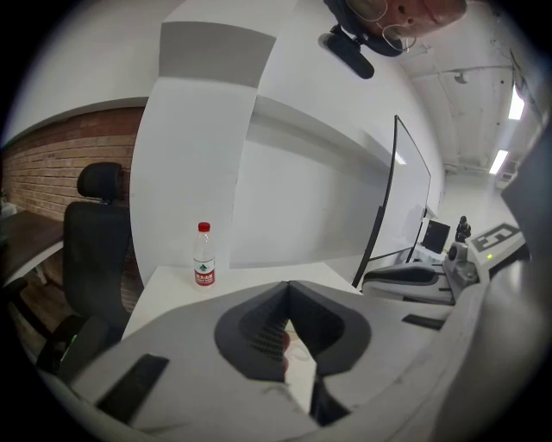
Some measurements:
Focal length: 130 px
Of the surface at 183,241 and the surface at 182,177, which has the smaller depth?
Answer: The surface at 182,177
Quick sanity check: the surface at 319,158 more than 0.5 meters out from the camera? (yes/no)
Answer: Yes
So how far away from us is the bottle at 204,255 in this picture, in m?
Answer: Around 0.313 meters
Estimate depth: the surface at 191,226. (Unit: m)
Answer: Around 0.397 meters
